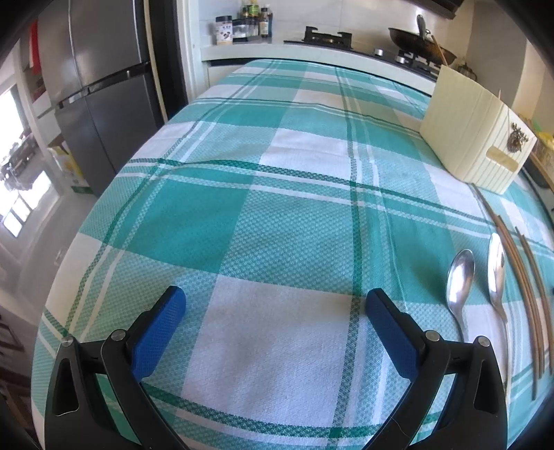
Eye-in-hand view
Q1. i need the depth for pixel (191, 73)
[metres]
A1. 0.497 m.

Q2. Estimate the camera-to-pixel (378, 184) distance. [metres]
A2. 0.172 m.

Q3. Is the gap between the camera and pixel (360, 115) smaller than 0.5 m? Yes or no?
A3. Yes.

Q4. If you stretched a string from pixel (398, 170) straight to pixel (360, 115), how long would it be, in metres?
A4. 0.131 m.

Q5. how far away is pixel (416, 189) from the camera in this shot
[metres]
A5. 0.173 m.

